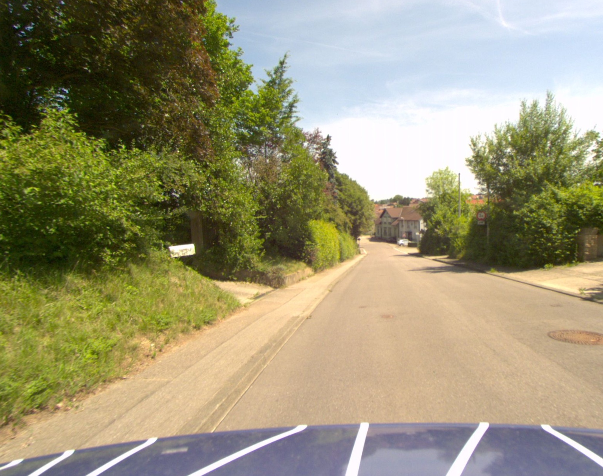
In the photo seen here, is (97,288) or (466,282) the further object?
(466,282)

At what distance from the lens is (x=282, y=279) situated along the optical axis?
11965 mm

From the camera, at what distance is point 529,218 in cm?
1371

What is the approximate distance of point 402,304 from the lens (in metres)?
9.02

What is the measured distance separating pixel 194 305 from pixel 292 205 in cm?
631

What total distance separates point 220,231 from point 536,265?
1238cm

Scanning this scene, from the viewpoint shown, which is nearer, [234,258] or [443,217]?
[234,258]

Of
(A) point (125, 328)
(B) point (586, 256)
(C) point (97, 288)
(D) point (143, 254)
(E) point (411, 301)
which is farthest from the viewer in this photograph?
(B) point (586, 256)

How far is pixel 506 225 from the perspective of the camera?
50.0ft

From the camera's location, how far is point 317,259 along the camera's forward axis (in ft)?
58.6

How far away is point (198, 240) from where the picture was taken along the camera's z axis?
11974 mm

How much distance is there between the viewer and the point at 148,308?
19.5ft

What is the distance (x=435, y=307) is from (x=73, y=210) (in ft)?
23.7

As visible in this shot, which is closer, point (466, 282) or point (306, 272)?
point (466, 282)

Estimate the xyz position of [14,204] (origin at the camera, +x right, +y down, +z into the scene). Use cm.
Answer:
(-346, -40, 514)

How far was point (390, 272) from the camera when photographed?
746 inches

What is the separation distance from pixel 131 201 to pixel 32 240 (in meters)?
1.60

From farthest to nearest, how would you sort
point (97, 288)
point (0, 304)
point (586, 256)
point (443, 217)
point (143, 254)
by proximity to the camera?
point (443, 217) > point (586, 256) > point (143, 254) > point (97, 288) > point (0, 304)

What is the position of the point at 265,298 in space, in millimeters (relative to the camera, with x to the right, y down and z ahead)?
(-936, 1767, 10576)

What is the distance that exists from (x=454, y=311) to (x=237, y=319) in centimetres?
481

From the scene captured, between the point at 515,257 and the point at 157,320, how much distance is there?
1468cm

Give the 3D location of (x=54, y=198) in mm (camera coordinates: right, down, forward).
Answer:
(-2924, -477, 4972)

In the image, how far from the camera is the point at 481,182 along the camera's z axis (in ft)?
58.2
